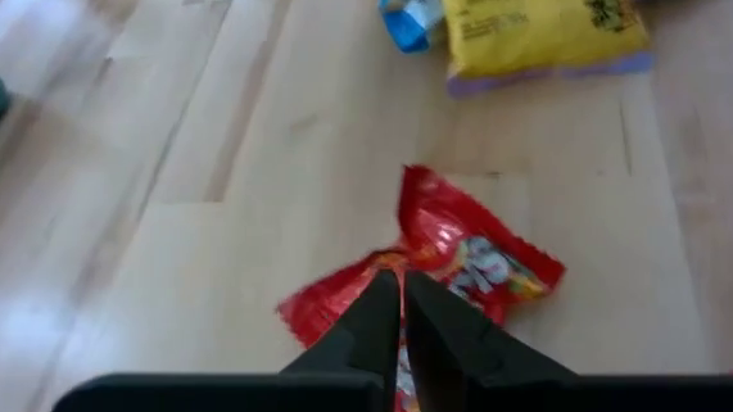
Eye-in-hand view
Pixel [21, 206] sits 8.9in from the camera.
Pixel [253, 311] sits 6.3in from the camera.
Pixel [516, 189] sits 6.1in from the camera.
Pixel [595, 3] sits 6.3in from the camera.
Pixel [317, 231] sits 6.7in from the camera.
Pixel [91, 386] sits 1.4in from the camera.
